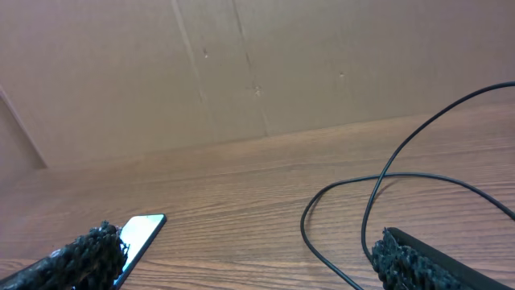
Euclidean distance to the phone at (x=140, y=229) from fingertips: 15.7 in.
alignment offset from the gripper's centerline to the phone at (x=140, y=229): Left 7.5 in and down 9.3 in.
